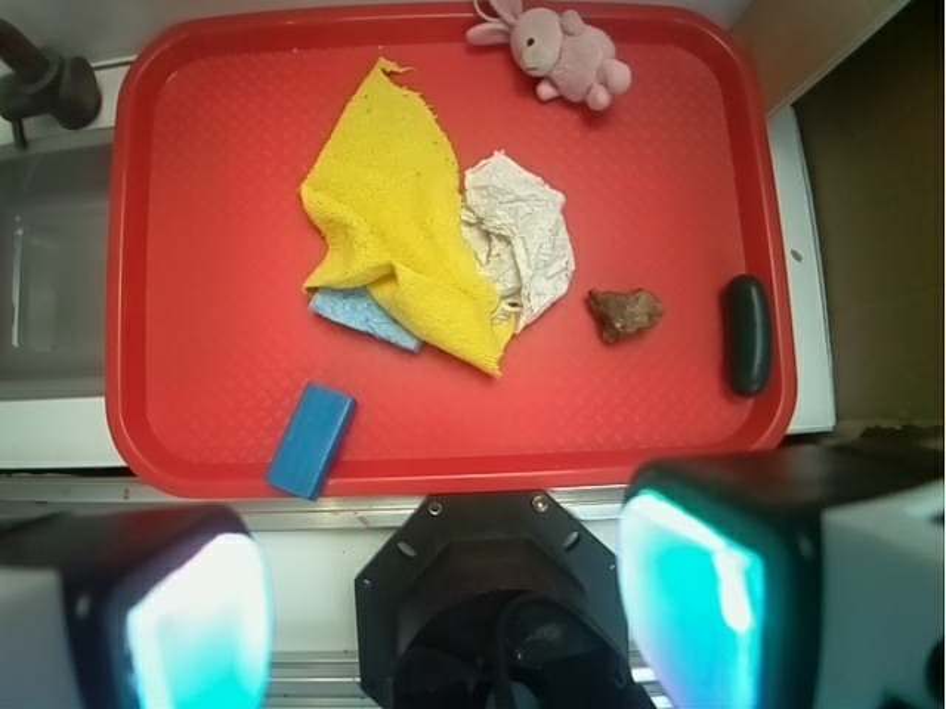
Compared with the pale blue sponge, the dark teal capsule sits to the right in the photo.
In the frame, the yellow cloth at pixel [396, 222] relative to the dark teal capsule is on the left.
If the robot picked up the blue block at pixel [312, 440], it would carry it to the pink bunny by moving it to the right in the frame.
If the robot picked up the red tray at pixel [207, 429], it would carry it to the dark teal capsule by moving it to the right in the frame.
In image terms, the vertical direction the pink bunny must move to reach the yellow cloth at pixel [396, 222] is down.
